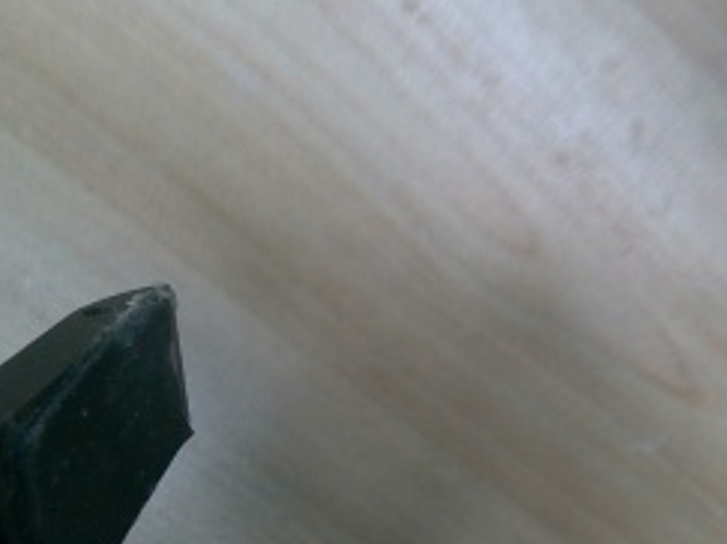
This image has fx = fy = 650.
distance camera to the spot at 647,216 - 4.9 inches
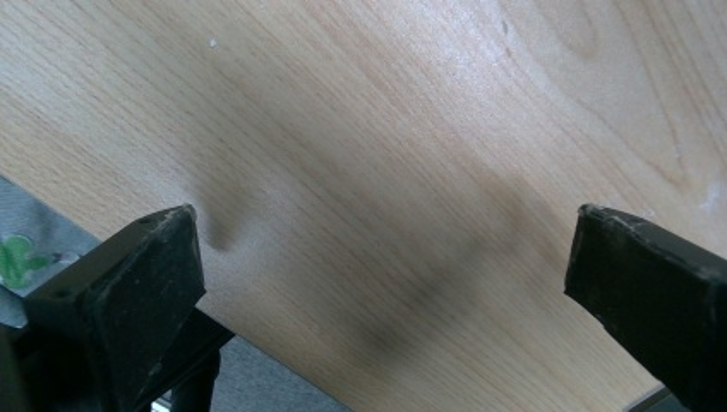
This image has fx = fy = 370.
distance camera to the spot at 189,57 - 3.4 inches
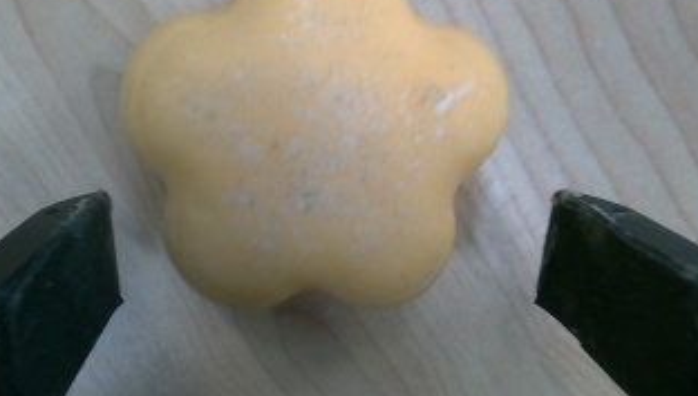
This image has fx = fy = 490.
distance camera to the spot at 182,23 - 2.8 inches
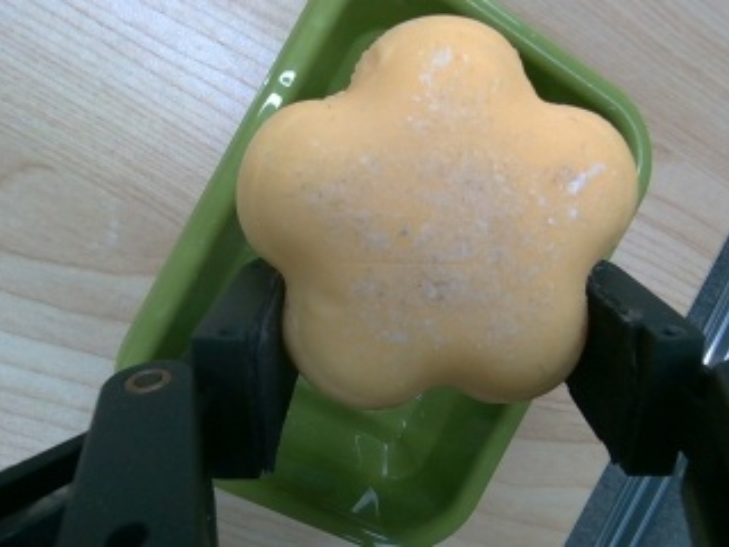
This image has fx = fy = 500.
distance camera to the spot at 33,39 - 5.4 inches
